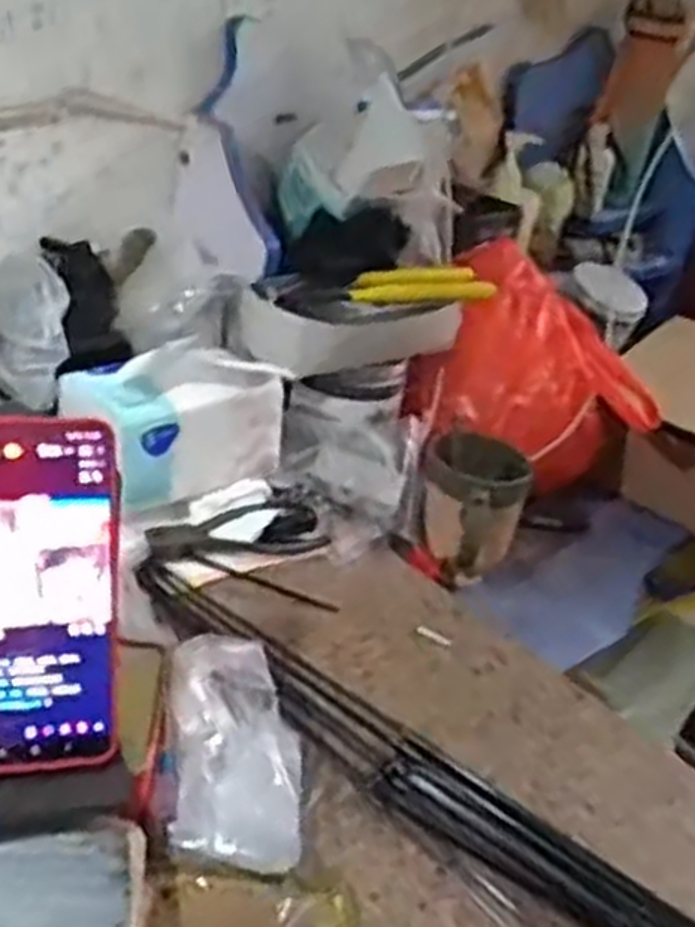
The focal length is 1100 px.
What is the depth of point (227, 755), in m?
0.553
